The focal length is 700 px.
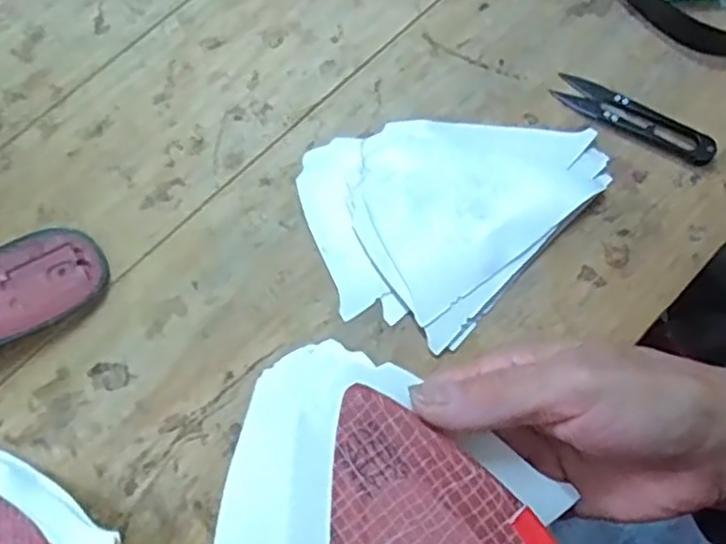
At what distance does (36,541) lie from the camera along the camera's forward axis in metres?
0.350

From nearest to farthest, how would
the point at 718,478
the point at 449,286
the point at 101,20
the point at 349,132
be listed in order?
the point at 718,478
the point at 449,286
the point at 349,132
the point at 101,20

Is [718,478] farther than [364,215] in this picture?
No

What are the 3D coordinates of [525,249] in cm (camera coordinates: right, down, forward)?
(9.3, -1.3, 39.2)

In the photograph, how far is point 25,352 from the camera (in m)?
0.424

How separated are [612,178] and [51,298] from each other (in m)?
0.329

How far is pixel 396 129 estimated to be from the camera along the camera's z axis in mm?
424

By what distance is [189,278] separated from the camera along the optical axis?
0.424 metres

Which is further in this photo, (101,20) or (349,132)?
(101,20)

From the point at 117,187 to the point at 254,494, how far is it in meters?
0.203

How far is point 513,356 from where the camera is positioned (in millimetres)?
264

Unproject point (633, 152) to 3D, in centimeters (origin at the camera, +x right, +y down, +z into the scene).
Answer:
(16.5, -7.3, 41.0)

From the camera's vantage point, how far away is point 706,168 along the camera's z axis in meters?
0.399

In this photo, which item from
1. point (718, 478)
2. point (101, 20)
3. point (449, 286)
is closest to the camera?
point (718, 478)

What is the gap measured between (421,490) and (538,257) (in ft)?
0.600

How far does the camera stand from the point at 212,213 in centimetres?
43.7

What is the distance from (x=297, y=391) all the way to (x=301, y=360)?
1.7 cm

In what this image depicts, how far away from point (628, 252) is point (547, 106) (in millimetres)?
107

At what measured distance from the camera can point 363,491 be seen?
0.836 ft

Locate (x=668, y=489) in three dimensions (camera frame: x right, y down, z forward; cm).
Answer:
(11.4, 8.1, 25.1)

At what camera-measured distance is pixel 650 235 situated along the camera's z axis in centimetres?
39.2

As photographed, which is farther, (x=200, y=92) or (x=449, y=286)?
(x=200, y=92)

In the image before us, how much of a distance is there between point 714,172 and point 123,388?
0.362 m
